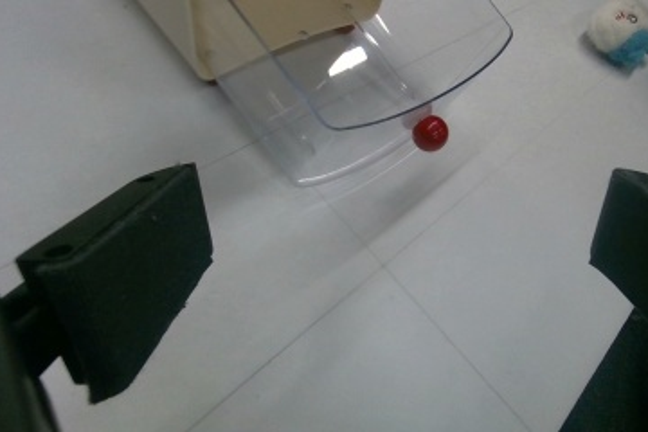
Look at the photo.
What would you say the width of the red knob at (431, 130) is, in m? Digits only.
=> 0.016
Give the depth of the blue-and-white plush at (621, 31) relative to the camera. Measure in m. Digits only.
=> 0.302
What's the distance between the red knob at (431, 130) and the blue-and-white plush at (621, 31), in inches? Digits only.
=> 9.2
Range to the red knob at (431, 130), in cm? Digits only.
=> 17.9
